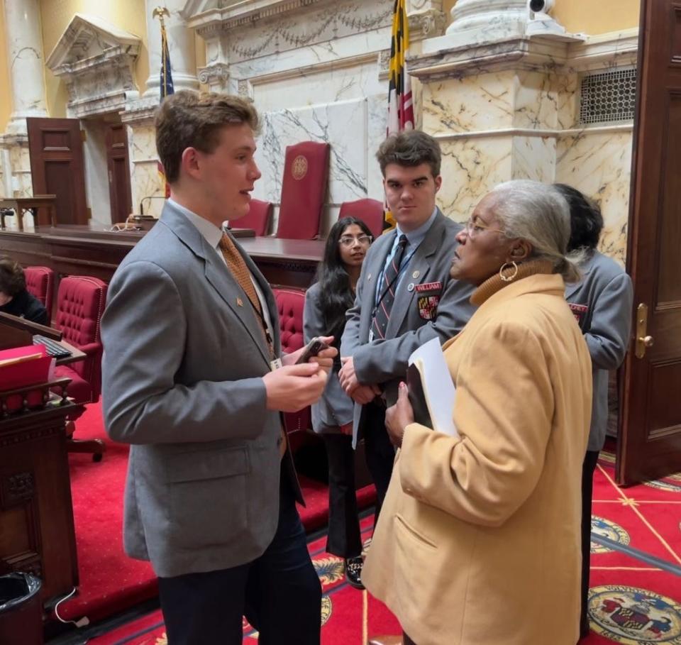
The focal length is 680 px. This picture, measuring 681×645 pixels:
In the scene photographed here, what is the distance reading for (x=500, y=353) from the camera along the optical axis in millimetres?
1217

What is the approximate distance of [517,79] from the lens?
14.1ft

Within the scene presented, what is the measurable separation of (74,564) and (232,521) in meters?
1.46

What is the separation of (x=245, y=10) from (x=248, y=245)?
3496mm

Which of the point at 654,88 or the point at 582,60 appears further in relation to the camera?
the point at 582,60

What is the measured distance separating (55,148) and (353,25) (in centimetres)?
663

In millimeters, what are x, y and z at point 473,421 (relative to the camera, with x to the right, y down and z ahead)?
(244, 181, 1245)

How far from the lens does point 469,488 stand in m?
1.23

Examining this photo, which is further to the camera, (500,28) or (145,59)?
(145,59)

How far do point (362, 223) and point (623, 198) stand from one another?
2269 mm

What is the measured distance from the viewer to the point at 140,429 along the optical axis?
1246mm

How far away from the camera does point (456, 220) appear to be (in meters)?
4.85

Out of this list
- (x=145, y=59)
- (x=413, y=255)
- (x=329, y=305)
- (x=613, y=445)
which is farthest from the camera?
(x=145, y=59)

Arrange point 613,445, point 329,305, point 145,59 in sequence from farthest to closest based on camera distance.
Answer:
point 145,59
point 613,445
point 329,305

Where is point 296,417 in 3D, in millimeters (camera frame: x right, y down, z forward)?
(-220, 480, 3434)

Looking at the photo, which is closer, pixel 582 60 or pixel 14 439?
pixel 14 439

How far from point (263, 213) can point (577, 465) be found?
23.1 feet

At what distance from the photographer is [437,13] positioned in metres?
5.90

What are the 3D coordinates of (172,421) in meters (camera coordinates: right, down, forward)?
(-0.31, 0.18, 1.25)

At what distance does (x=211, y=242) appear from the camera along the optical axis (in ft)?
4.67

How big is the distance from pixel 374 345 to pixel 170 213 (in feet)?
2.99

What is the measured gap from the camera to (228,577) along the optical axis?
4.68 ft

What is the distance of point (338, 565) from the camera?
9.14ft
